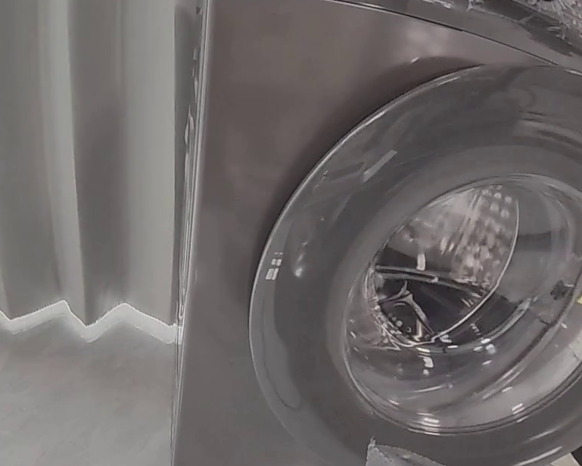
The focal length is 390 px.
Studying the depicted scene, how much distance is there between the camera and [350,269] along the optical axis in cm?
37.4

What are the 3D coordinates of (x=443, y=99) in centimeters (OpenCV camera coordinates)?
(12.9, -10.8, 32.4)

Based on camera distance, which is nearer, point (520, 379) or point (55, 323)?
point (520, 379)

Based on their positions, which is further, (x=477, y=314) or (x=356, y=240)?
(x=477, y=314)

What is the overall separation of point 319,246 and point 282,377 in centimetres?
15.2

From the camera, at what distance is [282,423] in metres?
0.435

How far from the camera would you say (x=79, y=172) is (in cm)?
74.2

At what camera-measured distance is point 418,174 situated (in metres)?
0.345

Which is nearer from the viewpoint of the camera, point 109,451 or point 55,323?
point 109,451

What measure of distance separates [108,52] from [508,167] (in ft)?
2.373

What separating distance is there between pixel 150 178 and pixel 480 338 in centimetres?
67.7

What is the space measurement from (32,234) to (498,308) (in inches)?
37.33

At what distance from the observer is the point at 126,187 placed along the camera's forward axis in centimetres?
82.6

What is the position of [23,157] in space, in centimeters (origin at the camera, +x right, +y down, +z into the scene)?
(-58.1, -18.1, 73.3)

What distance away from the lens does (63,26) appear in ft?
2.076

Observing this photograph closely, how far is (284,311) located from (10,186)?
73.8 cm

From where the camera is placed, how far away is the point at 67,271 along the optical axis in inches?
33.67

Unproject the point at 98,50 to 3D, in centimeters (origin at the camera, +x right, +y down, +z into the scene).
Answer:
(-36.6, -37.8, 68.7)

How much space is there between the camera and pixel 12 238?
30.34 inches

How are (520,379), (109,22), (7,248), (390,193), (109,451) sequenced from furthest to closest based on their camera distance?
(7,248) > (109,22) > (109,451) > (520,379) > (390,193)

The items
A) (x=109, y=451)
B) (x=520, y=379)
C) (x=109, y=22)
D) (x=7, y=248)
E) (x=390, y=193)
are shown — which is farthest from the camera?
(x=7, y=248)

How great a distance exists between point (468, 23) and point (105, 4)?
0.673 metres

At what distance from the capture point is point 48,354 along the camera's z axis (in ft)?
2.581
